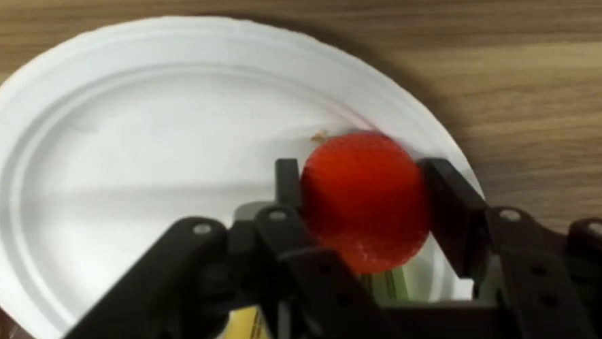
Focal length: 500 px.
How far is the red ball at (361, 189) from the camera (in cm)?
16.2
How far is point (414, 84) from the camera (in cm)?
17.6
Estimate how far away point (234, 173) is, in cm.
20.3
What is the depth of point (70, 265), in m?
0.238
